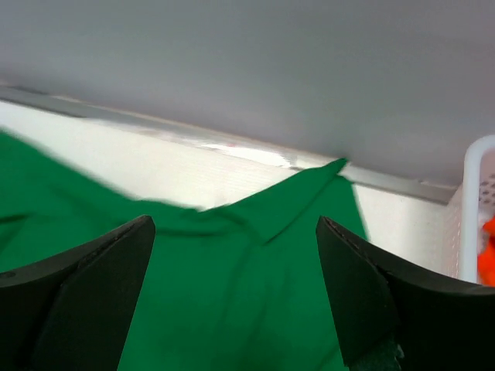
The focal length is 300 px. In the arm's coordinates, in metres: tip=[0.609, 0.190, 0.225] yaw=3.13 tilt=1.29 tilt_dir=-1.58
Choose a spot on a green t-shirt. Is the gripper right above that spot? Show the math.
Green t-shirt: at (233, 299)
Going straight down, the gripper lands at: (245, 278)
Error right in the picture ≈ -0.014 m
Error up in the picture ≈ -0.023 m
Picture right, in the arm's axes = (cos(yaw), sin(yaw)) = (cos(3.13), sin(3.13)) = (-1.000, 0.012)
Picture up, in the arm's axes = (-sin(yaw), cos(yaw)) = (-0.012, -1.000)
Move = error right · picture right + error up · picture up = -0.014 · (-1.000, 0.012) + (-0.023) · (-0.012, -1.000) = (0.014, 0.023) m
Goal = tip + move = (0.609, 0.190) + (0.014, 0.023) = (0.623, 0.213) m
Length of the move = √(0.014² + 0.023²) = 0.027 m
Lined up (within 0.02 m)? 0.027 ≥ 0.02, so no
